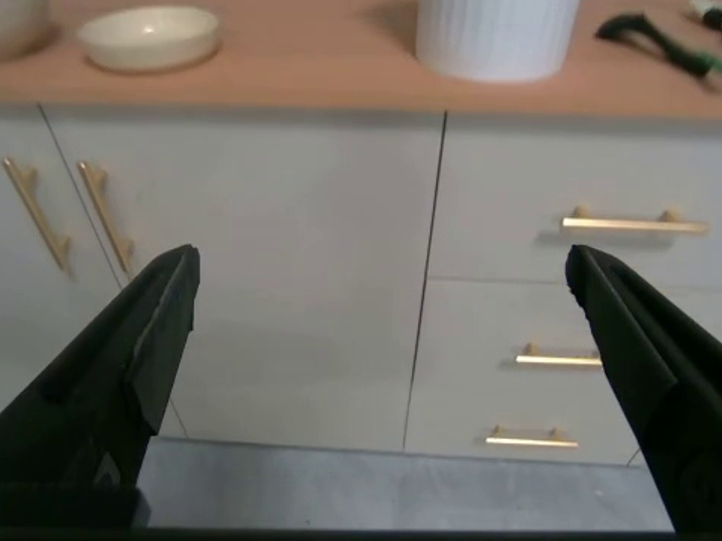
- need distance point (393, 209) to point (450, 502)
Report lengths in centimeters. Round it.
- 61 cm
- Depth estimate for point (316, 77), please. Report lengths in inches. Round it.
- 17 in
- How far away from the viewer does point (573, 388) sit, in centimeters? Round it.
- 70 cm
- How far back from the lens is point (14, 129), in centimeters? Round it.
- 46 cm
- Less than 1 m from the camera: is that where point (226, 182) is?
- Yes
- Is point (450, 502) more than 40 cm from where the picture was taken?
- Yes
